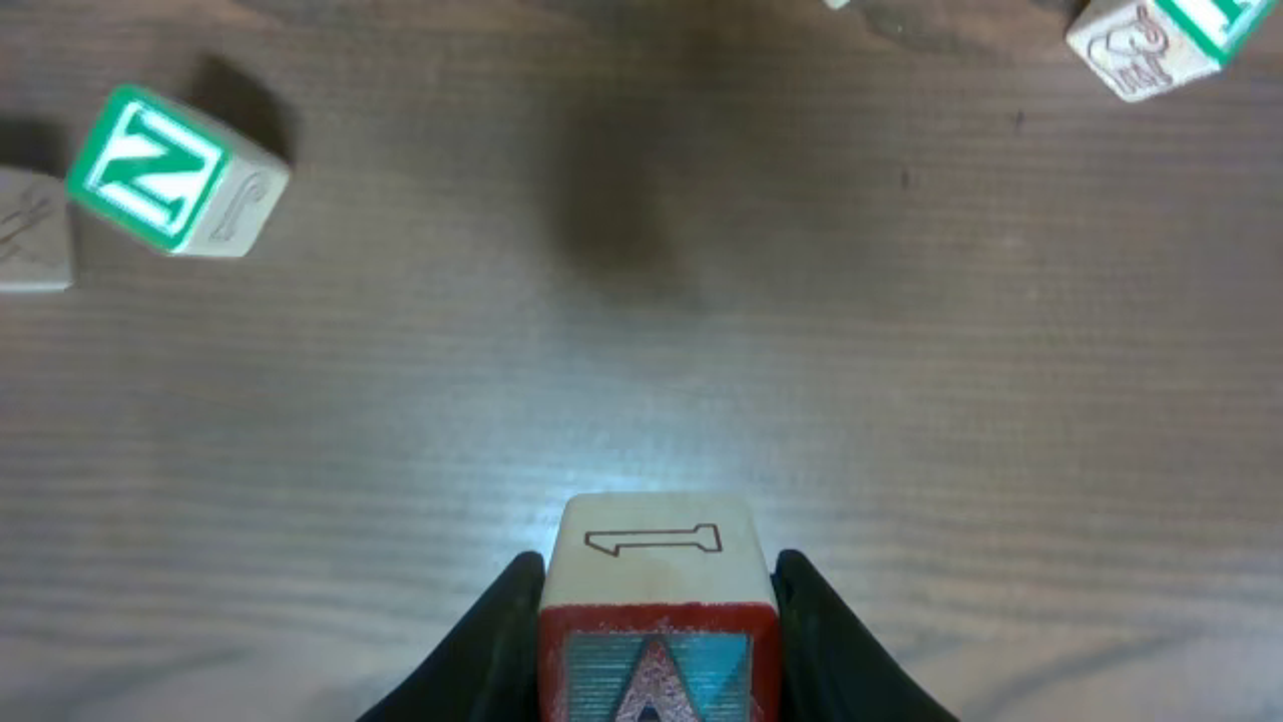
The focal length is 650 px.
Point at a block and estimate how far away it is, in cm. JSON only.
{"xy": [656, 604], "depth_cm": 7.6}
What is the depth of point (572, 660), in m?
0.08
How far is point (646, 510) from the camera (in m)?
0.10
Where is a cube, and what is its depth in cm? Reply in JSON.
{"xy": [33, 199], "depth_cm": 16.7}
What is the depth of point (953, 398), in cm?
20.1
